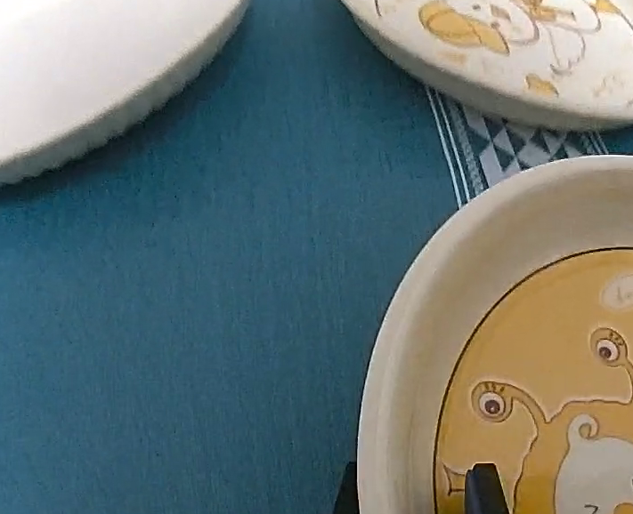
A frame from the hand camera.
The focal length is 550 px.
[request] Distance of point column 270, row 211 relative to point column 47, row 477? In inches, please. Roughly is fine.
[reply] About 5 in.
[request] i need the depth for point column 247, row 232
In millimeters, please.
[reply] About 202 mm.
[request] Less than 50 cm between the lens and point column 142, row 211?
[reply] Yes.
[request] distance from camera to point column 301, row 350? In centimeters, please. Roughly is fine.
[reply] About 18 cm.
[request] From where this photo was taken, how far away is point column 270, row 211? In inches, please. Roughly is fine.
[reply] About 8 in.
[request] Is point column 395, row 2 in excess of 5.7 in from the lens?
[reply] Yes.
